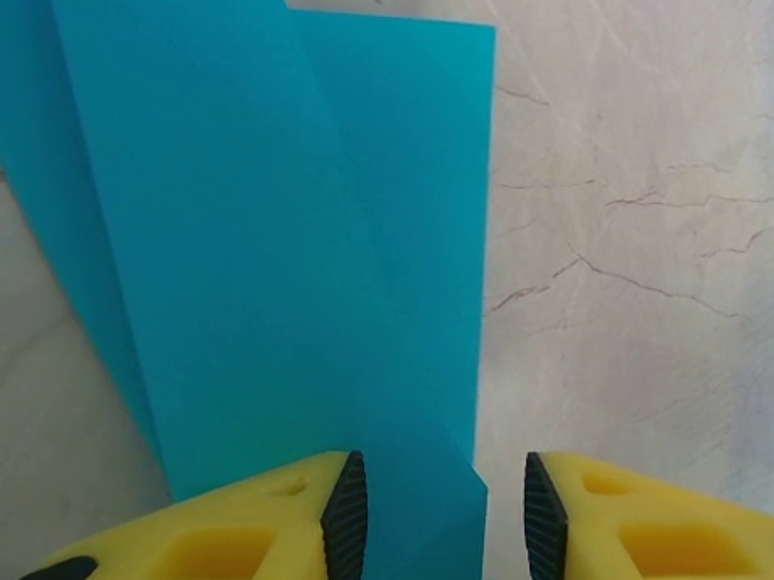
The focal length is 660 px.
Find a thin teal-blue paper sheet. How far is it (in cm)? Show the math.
Location: (371, 397)
Edges: (111, 307), (487, 116)
Size in pixels = √((487 − 111)² + (307 − 116)²) = 422 px
Actual size ≈ 6.3 cm
Depth = focal length × actual size ÷ size in pixels = 660 × 6.3 ÷ 422 = 9.9 cm
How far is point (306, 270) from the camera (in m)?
0.09
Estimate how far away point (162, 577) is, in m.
0.06
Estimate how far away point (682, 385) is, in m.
0.19
